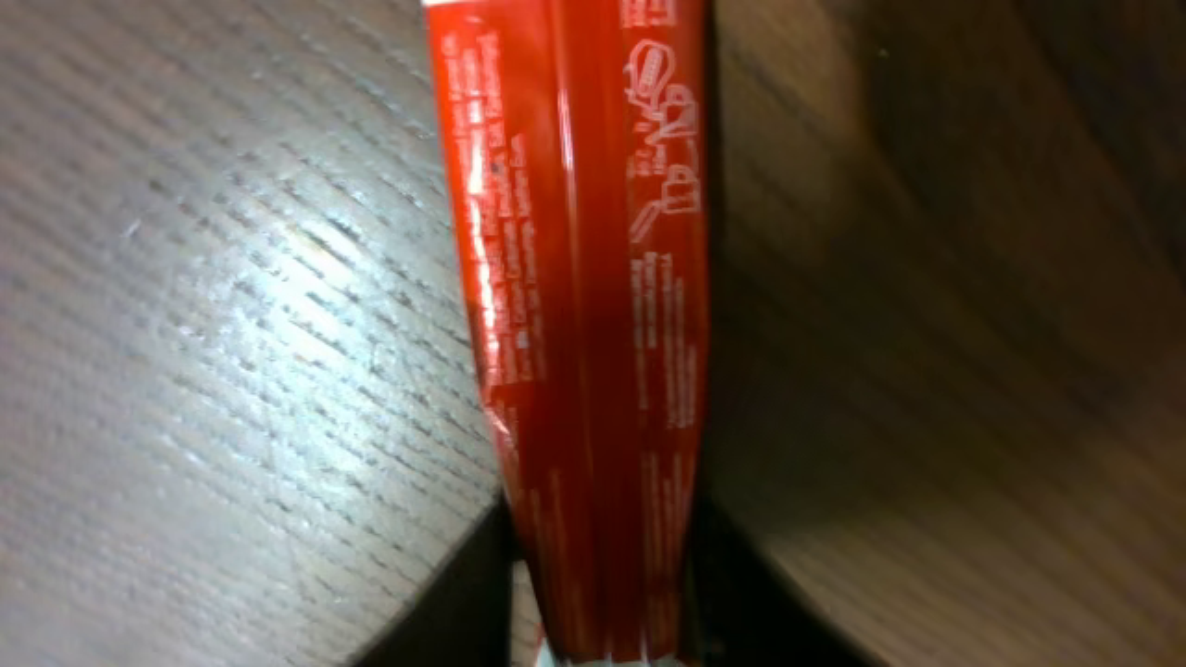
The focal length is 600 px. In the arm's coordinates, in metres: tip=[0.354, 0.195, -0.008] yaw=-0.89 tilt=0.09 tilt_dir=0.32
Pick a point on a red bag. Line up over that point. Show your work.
Red bag: pixel (569, 76)
Going straight down, the gripper lands at: (586, 551)
Offset right in the image ≈ -0.001 m
Offset up in the image ≈ 0.068 m
Image right, in the arm's axes = (cos(yaw), sin(yaw)) = (cos(-0.89), sin(-0.89)) = (0.629, -0.777)
Image up, in the arm's axes = (-sin(yaw), cos(yaw)) = (0.777, 0.629)
Move = offset right × image right + offset up × image up = -0.001 × (0.629, -0.777) + 0.068 × (0.777, 0.629) = (0.052, 0.044) m
New position = tip + move = (0.354, 0.195) + (0.052, 0.044) = (0.406, 0.239) m
Distance to move = √(0.052² + 0.044²) = 0.068 m
Already lined up (within 0.02 m)? 0.068 ≥ 0.02, so no
